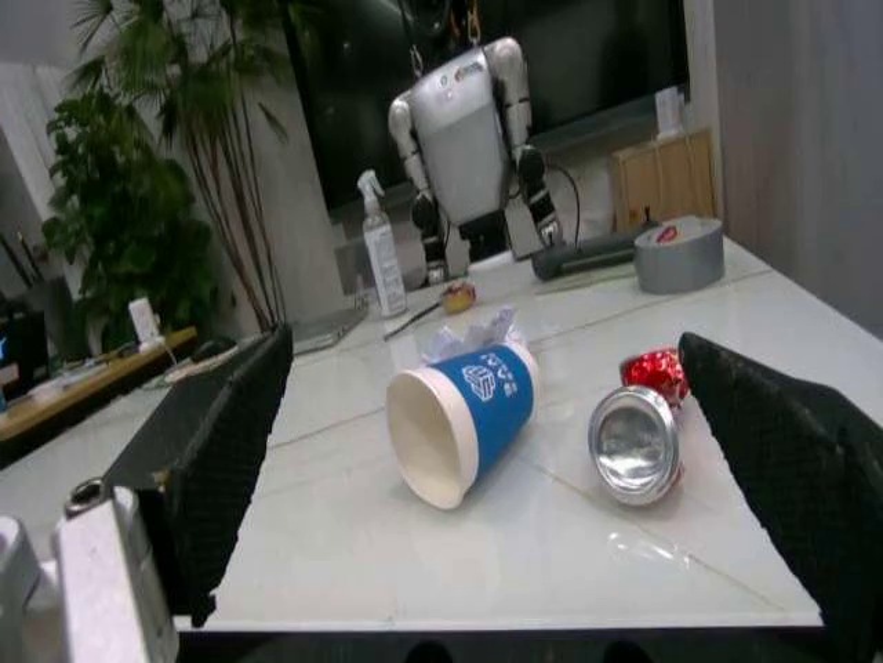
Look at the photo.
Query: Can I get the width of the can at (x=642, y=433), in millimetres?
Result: 53 millimetres
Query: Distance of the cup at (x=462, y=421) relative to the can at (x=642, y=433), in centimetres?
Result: 11.7 centimetres
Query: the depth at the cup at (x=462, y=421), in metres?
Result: 0.317 metres
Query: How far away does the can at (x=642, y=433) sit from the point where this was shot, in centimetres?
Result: 27.7 centimetres
